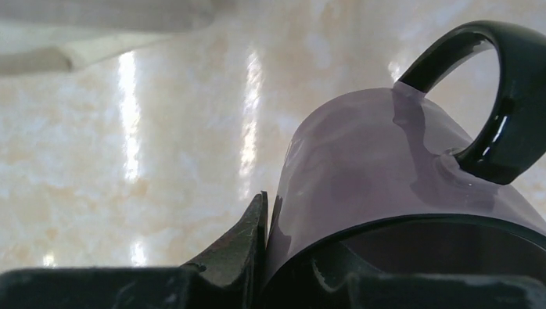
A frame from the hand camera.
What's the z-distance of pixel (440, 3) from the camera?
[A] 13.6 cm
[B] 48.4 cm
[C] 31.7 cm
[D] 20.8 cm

D

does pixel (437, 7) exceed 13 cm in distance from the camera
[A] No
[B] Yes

B

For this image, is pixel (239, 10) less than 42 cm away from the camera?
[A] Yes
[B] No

A

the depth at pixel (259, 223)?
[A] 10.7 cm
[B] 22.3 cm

A

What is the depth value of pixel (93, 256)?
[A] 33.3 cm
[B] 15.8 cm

A

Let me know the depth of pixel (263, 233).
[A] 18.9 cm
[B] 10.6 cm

B

